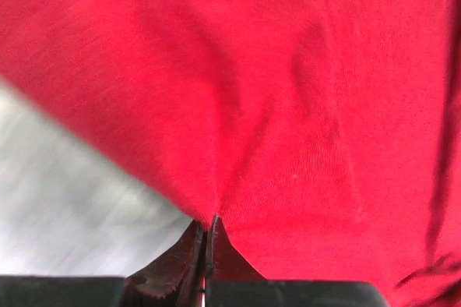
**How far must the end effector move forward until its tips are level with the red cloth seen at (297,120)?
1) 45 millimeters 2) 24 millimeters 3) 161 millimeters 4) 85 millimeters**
1

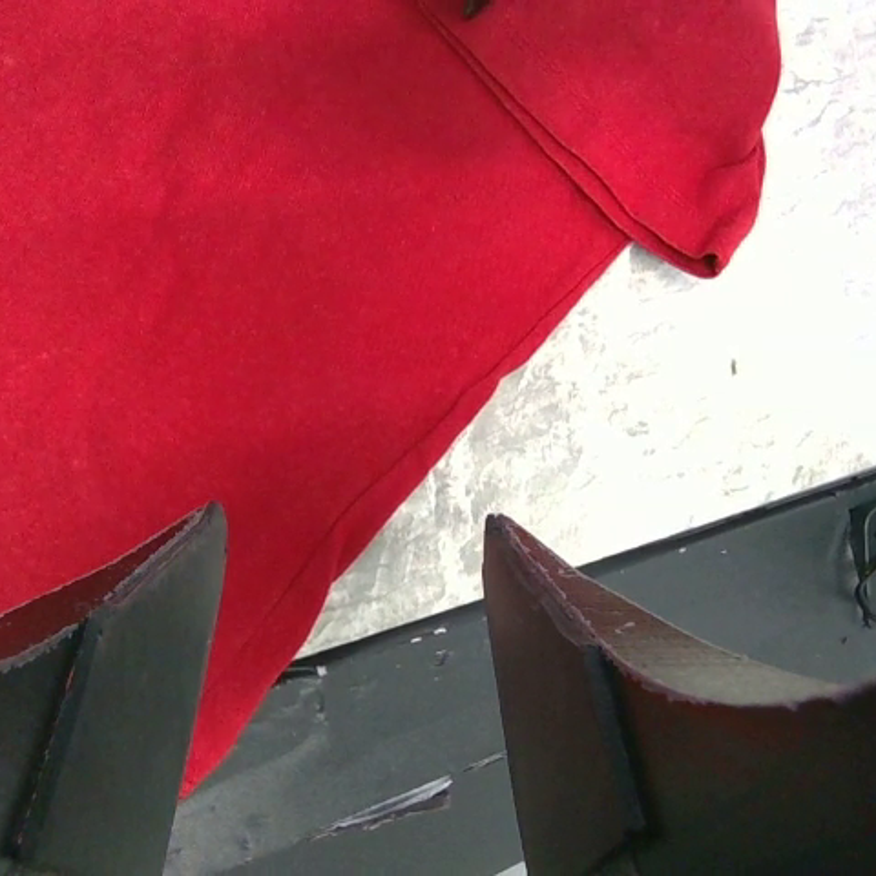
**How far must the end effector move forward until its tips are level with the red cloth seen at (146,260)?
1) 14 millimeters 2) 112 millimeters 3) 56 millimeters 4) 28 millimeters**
2

